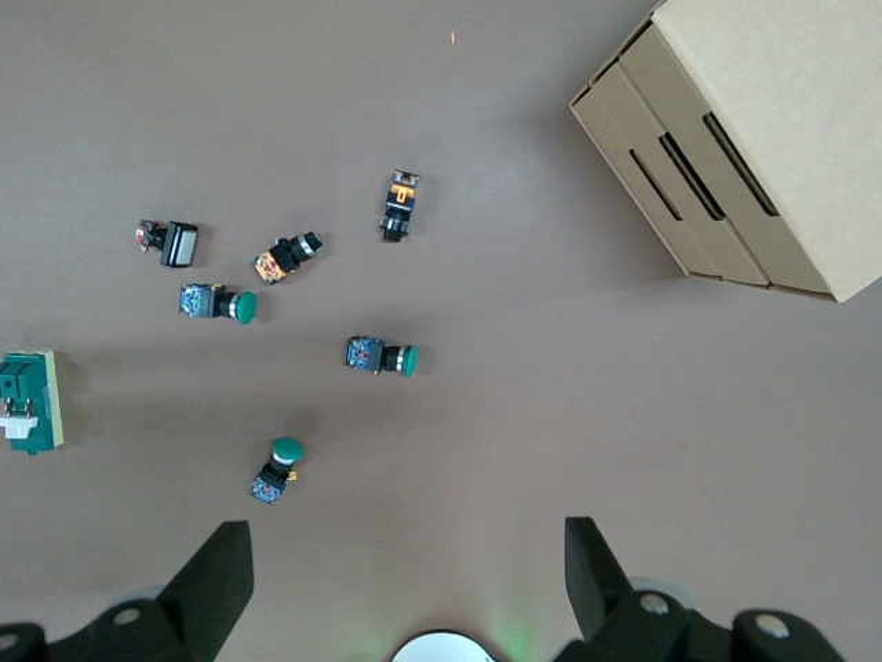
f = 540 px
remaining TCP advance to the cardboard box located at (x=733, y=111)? That'd be 0.211 m.
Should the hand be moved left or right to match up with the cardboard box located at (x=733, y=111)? Easy: right.
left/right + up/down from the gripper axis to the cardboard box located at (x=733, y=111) The gripper should go 0.207 m right and 0.185 m up.
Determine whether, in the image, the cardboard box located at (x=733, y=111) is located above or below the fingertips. In the image, the cardboard box located at (x=733, y=111) is above the fingertips.
